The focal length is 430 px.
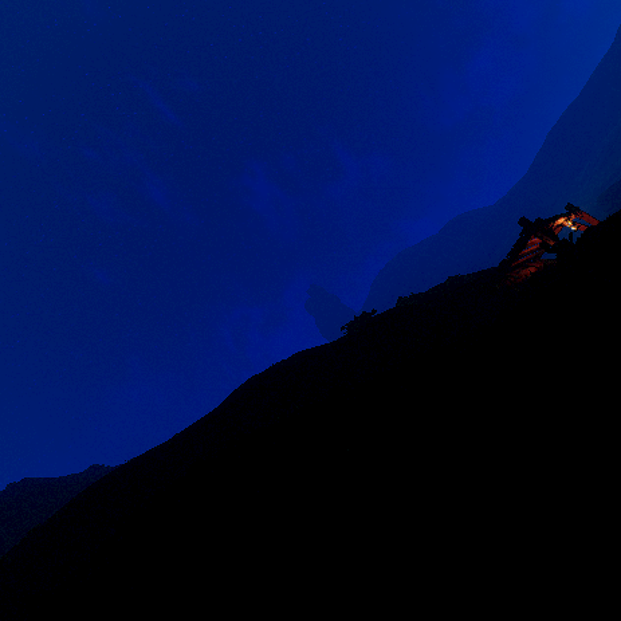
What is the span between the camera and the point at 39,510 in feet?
91.0

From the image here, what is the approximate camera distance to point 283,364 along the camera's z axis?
14.2 meters

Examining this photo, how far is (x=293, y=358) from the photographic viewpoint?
14520 millimetres

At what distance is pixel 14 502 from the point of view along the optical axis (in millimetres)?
28779

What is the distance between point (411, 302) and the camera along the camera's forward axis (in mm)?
19850
